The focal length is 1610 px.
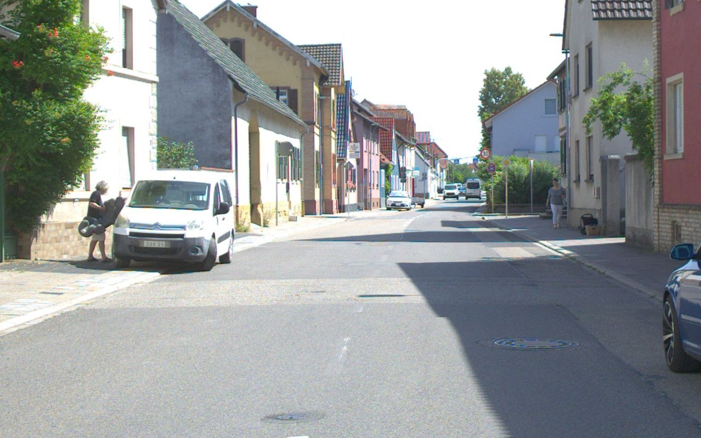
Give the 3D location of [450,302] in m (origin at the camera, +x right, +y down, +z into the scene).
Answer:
(1.21, 1.00, 19.47)

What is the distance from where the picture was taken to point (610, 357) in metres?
13.7

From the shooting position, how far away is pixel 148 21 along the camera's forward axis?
36248mm

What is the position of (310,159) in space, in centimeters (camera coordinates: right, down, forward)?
(-181, -271, 7394)

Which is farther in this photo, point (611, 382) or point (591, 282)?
point (591, 282)

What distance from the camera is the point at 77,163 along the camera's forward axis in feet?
98.7

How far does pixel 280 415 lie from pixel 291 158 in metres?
54.1

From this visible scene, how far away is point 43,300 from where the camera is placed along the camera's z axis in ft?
67.0

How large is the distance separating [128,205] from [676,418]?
21.0 m

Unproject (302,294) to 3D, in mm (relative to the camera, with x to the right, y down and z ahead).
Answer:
(-634, 980, 21171)

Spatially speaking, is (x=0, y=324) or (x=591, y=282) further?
(x=591, y=282)

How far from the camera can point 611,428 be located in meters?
9.73

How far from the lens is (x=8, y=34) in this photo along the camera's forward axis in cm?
2559

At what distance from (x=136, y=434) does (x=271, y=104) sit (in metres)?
48.1

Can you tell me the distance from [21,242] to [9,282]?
236 inches

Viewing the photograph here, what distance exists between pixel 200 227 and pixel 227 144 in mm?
22541

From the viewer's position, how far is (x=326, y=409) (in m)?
10.4

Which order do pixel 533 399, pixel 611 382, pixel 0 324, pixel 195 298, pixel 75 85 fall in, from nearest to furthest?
pixel 533 399, pixel 611 382, pixel 0 324, pixel 195 298, pixel 75 85

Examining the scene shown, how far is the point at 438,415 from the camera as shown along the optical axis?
33.7 feet

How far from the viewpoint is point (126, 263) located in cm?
2830

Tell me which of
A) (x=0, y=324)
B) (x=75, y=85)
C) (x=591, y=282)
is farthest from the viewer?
(x=75, y=85)

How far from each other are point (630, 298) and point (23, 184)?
13445 millimetres

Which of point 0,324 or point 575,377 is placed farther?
point 0,324
